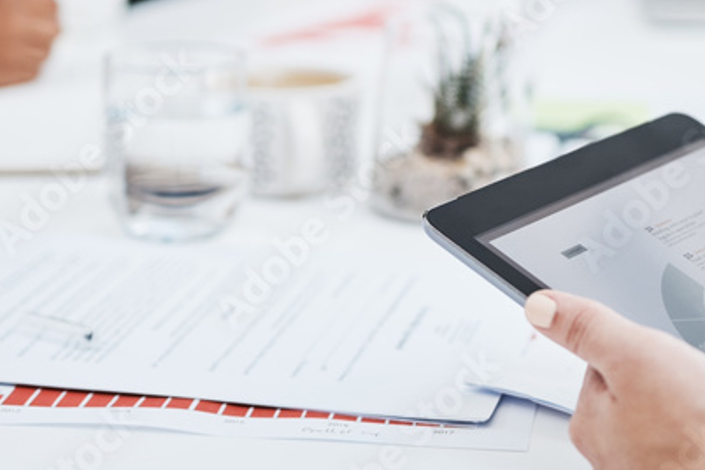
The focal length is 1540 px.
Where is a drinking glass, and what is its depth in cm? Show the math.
Pixel: (178, 139)
Edges: (176, 241), (178, 42)
Size in pixels = √((178 − 176)² + (241 − 42)²) = 199 px
Actual size ≈ 9.4 cm
Depth = focal length × actual size ÷ size in pixels = 1540 × 9.4 ÷ 199 = 72.7 cm
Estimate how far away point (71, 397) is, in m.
0.590
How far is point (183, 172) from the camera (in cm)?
72.6
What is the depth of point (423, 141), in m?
0.760
